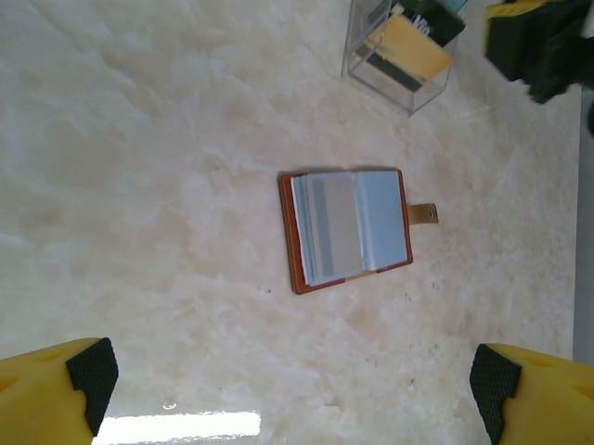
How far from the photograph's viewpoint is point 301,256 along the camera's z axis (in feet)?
1.017

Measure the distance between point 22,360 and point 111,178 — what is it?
0.595ft

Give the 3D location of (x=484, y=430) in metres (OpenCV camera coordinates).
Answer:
(0.256, 0.270, 0.475)

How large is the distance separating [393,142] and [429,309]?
195 millimetres

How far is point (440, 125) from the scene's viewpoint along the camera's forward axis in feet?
1.489

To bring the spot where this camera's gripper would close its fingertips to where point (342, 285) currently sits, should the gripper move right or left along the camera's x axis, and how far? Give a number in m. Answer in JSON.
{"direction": "right", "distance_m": 0.049}

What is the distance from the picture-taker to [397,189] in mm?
383

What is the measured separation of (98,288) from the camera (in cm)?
22.9

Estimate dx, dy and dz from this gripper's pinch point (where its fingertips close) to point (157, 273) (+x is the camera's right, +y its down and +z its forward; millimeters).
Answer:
(-93, -2, 157)

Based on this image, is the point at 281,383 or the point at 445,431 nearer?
the point at 281,383

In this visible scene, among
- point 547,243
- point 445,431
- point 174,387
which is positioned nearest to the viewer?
point 174,387

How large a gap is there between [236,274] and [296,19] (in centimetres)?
23.8

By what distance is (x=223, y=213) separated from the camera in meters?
0.281

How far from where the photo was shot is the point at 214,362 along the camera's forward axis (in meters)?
0.271

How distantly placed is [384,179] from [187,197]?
0.203 metres

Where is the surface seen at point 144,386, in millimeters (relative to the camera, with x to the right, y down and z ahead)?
(-98, 107, 241)

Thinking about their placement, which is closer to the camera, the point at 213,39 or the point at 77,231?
the point at 77,231

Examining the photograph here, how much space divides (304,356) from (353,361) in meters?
0.060

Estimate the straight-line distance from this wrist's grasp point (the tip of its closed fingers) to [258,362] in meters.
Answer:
0.213

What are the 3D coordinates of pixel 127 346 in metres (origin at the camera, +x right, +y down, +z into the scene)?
(-0.107, 0.079, 0.237)

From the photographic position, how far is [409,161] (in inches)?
16.32

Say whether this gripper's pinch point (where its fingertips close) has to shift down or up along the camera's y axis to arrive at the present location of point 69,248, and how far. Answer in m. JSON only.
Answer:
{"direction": "up", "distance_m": 0.020}

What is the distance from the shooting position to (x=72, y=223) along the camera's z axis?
223 millimetres

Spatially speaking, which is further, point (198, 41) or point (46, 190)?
point (198, 41)

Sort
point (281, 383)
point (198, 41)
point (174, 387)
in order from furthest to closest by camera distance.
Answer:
point (281, 383) > point (198, 41) > point (174, 387)

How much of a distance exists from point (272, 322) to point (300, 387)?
0.215ft

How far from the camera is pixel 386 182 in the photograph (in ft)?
1.227
